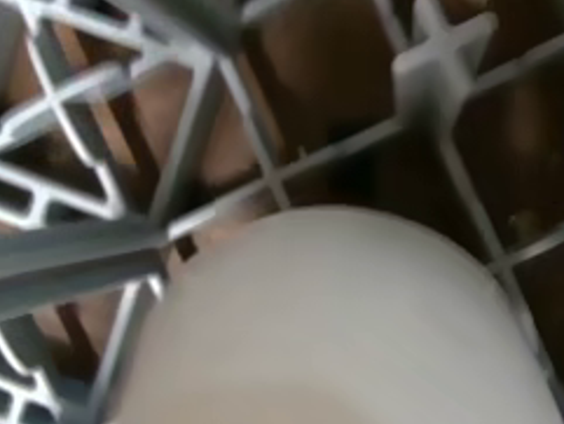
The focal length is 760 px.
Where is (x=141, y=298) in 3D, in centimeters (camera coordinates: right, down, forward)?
(-3.5, 2.2, 19.1)

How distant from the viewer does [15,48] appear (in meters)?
0.199

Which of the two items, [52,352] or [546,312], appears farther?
[52,352]

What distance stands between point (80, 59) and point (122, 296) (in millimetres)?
59

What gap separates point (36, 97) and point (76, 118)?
0.83 inches

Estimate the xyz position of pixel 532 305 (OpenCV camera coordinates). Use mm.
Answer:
(61, 23, 179)

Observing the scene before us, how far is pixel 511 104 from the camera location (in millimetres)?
180

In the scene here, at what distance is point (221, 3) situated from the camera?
6.65 inches

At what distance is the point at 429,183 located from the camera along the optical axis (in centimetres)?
18.3

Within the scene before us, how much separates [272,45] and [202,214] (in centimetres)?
4.5

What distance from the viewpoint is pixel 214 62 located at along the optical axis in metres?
0.181

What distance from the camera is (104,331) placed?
199 mm

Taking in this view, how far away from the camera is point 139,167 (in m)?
0.198

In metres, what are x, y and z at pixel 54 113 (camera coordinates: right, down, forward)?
(-0.052, -0.022, 0.182)

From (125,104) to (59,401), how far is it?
77mm

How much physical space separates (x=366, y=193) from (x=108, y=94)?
0.068 metres

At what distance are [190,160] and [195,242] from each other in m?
0.020

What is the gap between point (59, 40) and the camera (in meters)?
0.196

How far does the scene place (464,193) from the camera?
0.173 meters
